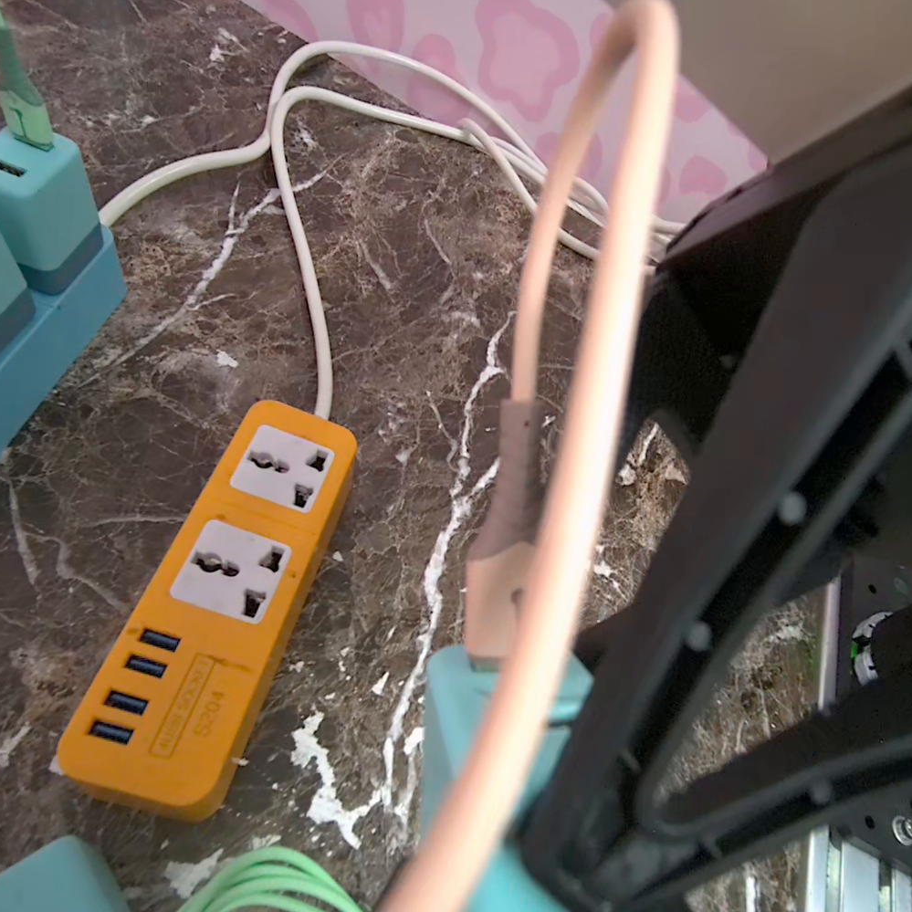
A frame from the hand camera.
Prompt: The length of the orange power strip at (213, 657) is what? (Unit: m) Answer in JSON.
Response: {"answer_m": 0.158}

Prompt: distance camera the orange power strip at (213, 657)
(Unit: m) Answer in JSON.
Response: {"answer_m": 0.221}

